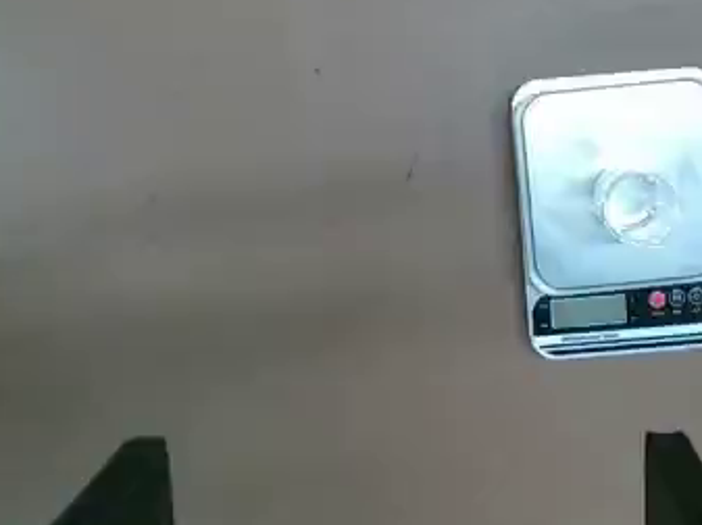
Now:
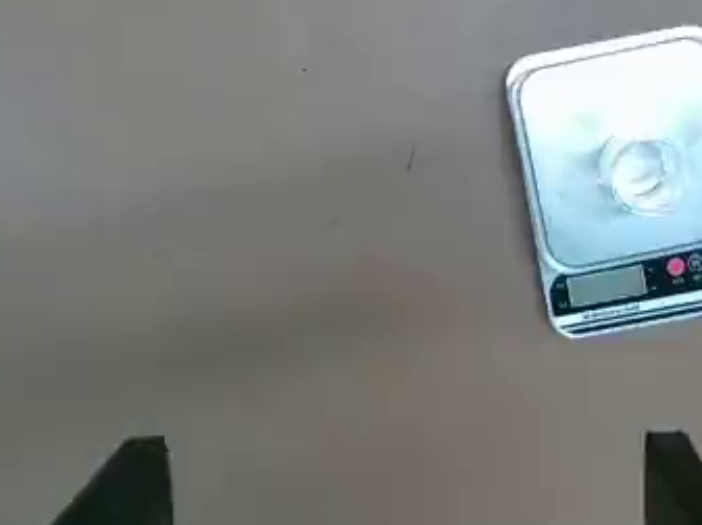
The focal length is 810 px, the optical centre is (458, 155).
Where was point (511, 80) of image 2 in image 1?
[517, 101]
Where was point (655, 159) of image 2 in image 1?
[647, 192]
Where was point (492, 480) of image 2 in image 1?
[457, 490]
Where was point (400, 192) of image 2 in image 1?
[398, 199]
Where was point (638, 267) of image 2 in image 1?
[620, 296]
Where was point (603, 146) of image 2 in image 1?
[598, 175]
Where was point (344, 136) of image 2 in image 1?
[349, 139]
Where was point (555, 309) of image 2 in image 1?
[535, 329]
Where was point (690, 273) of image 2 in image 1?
[670, 307]
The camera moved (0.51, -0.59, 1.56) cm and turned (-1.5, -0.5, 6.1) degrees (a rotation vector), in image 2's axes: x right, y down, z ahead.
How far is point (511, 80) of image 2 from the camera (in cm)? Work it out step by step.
In image 1: (517, 101)
Lens distortion: small
Without the rotation = (517, 101) rotated by (1.5, 0.5, -6.1) degrees = (517, 73)
Disparity in y = 73 − 80 = -7 px, too small to triangulate
Depth ≈ 55.1 cm
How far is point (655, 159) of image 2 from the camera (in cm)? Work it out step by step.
In image 1: (647, 192)
Lens distortion: small
Without the rotation = (647, 192) rotated by (1.5, 0.5, -6.1) degrees = (656, 150)
Disparity in y = 150 − 159 = -9 px, too small to triangulate
Depth ≈ 55.1 cm
